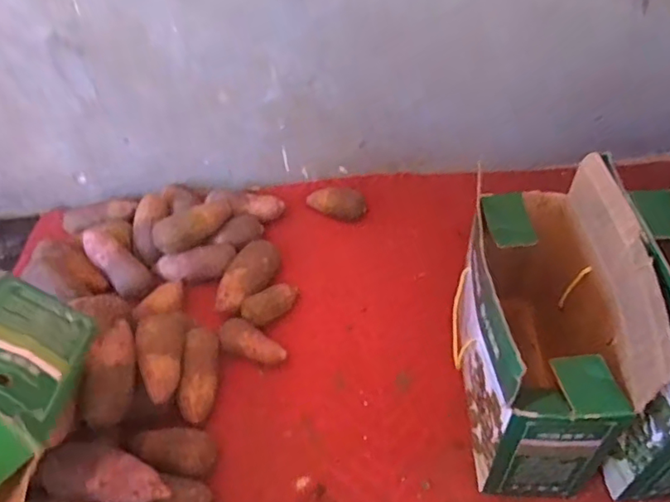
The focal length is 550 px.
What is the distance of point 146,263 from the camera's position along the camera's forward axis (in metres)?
1.076

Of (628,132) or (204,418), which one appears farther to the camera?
(628,132)

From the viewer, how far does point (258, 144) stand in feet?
3.721

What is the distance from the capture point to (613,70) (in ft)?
3.471

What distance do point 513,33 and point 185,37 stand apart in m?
0.591

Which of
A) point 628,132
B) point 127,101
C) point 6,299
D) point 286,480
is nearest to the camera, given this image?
point 6,299

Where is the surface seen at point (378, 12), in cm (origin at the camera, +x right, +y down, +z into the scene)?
(7.5, -40.7, 93.2)

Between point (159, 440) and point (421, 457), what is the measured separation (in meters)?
0.395

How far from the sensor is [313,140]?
3.726ft

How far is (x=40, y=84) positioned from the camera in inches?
39.32

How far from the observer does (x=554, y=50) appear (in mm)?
1027

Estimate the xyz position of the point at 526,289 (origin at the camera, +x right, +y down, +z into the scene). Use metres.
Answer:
(0.317, 0.064, 0.909)

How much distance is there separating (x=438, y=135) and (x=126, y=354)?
2.357 feet

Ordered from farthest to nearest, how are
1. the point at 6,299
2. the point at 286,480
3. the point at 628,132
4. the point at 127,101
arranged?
the point at 628,132 → the point at 127,101 → the point at 286,480 → the point at 6,299

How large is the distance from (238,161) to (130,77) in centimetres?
26.1

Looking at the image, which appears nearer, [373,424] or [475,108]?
[373,424]

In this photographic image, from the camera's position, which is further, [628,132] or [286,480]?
[628,132]

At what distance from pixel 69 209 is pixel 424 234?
74.8cm

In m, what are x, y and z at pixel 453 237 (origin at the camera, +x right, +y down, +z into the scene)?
(0.231, -0.027, 1.071)

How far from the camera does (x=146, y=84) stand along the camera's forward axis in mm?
1024

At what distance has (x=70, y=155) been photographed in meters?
1.109

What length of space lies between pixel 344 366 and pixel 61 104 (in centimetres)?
71.6

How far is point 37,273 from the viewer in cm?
99.3
